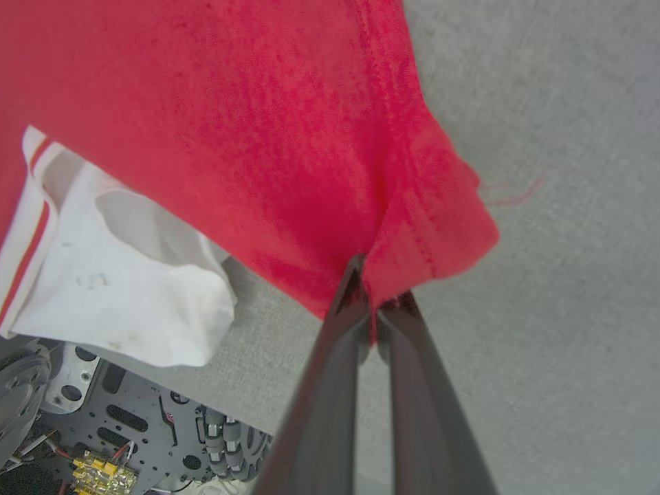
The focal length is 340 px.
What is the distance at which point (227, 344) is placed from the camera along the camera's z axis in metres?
0.187

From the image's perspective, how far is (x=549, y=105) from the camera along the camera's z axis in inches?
5.39

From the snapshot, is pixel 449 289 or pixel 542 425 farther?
pixel 542 425

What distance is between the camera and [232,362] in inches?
7.52

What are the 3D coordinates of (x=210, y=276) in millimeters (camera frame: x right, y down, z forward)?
(-56, 13, 164)

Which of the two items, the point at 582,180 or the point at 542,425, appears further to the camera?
the point at 542,425

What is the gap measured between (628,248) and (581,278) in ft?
0.091

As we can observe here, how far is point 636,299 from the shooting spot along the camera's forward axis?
0.516 ft

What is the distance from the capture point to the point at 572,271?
0.510ft

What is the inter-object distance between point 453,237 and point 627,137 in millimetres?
97

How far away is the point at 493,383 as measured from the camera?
0.579ft

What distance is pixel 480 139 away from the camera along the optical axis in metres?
0.142

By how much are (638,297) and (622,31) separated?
13.1 centimetres

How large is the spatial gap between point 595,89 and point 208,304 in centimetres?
20.2

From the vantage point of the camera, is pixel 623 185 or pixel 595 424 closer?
pixel 623 185

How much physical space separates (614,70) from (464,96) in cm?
7.0

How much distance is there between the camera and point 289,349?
183mm

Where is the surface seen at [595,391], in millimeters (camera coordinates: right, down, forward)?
(152, 83, 174)

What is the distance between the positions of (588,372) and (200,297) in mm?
210

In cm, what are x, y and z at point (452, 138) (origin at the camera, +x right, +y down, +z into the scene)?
(5.4, -4.9, 14.3)

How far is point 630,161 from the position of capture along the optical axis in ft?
0.460
